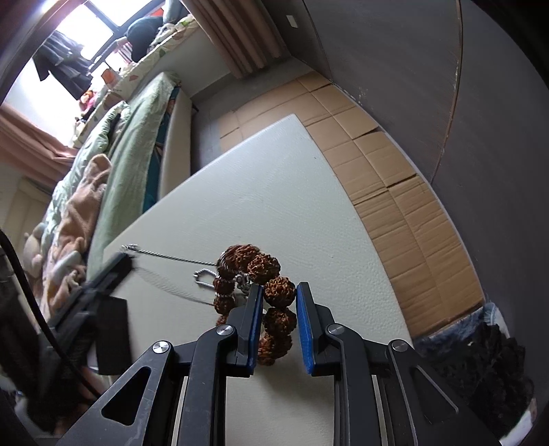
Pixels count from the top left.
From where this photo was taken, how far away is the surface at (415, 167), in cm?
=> Approximately 56.9 centimeters.
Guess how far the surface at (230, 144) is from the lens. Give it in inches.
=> Approximately 38.5 inches.
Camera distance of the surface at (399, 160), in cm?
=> Approximately 60.1 centimeters.
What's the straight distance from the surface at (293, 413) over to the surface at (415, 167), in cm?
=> Approximately 73.0 centimeters.
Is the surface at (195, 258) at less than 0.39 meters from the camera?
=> Yes.
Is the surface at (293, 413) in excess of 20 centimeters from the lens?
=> No.
